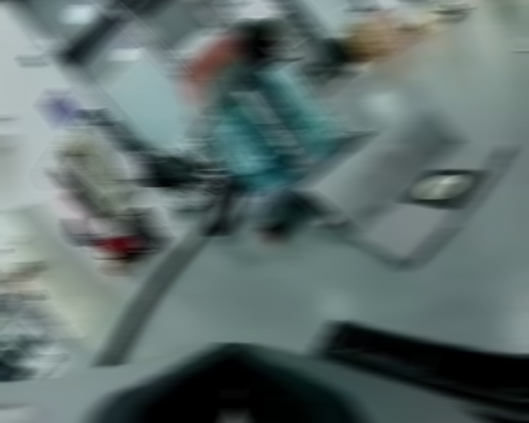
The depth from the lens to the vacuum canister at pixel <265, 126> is 1.5 ft.
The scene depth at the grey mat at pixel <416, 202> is 1.1 ft.
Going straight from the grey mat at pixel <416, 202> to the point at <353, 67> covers 10.5 ft.
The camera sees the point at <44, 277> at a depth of 6.5 ft.
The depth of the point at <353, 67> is 8.9 ft.
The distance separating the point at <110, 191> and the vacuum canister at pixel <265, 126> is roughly 6.9 ft.
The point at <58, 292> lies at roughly 6.8 ft from the camera.
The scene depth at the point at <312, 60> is 8.7 ft.
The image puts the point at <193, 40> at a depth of 7.7 ft.
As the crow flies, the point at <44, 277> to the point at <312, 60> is 14.2 ft.
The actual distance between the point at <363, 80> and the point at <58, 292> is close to 13.0 ft.
